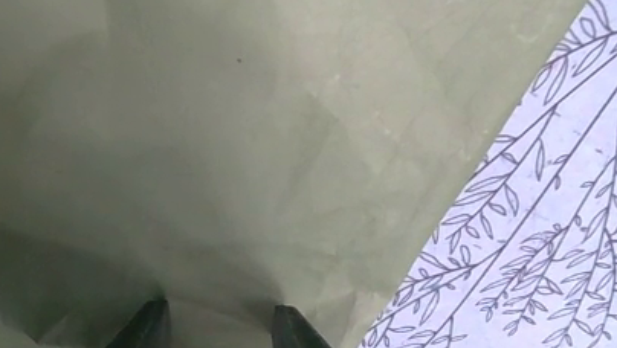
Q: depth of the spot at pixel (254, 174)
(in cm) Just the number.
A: 13.3
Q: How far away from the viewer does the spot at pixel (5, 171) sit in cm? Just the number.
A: 12.4
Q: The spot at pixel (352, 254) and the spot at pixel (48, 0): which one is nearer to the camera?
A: spot at pixel (48, 0)
